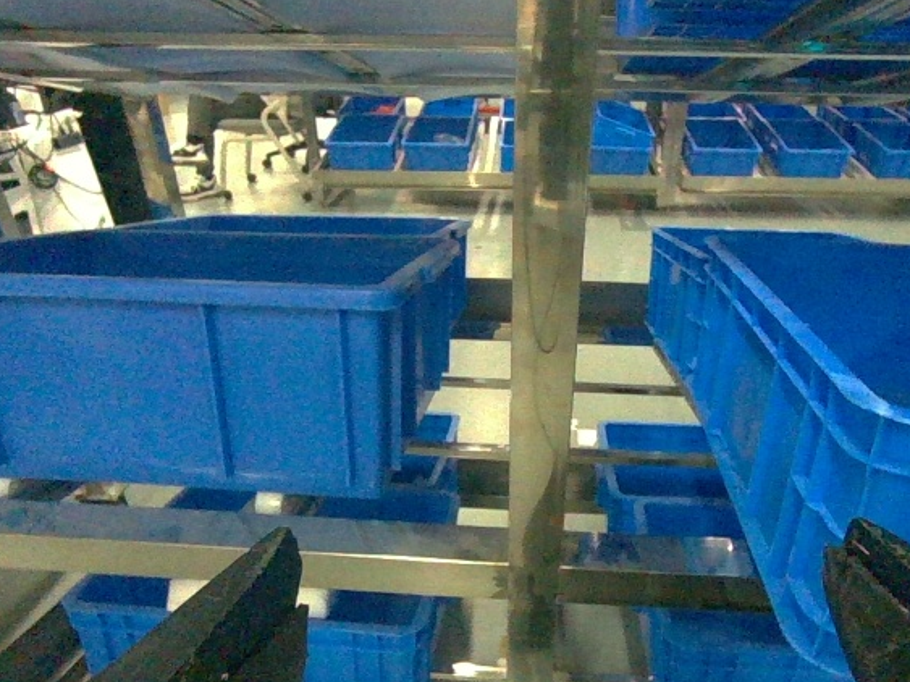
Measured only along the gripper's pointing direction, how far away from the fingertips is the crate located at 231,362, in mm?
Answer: Something like 351mm.
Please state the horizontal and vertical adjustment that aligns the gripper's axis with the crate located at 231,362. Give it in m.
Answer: You'd move 0.214m to the left and 0.158m down.
